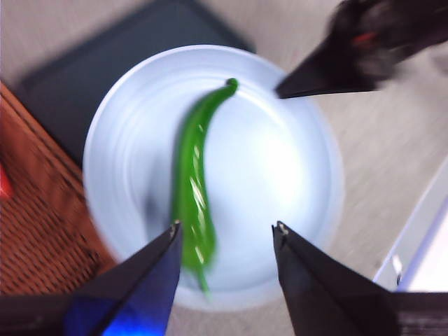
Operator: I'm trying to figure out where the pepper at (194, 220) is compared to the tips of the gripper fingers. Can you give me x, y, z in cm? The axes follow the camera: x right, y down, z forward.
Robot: (-2.7, 1.4, 11.4)
